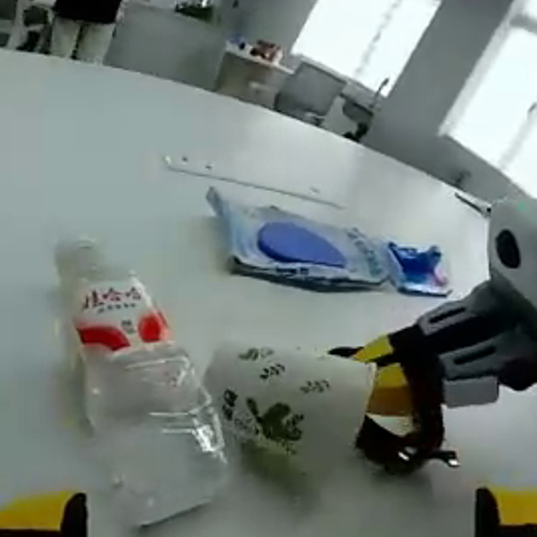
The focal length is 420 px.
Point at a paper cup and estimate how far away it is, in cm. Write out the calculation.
Position in the image: (293, 403)
Edge pixels: (273, 451), (296, 349)
Span in pixels = √((296 - 273)² + (451 - 349)²) = 105 px
True span ≈ 5.1 cm
Depth = focal length · true span / span in pixels = 420 · 5.1 / 105 = 20.4 cm
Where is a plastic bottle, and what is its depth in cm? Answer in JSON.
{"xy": [151, 409], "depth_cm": 17.6}
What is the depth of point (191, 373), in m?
0.19
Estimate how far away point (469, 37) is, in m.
2.42
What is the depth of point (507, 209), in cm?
20.5
